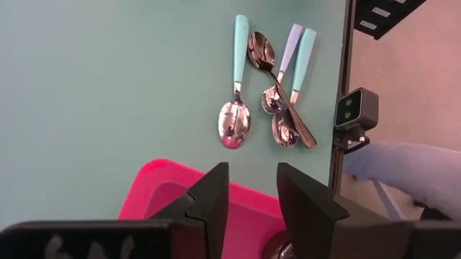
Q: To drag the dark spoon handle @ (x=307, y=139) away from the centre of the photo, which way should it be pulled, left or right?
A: Right.
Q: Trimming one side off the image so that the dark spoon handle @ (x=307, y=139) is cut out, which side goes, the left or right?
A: Right.
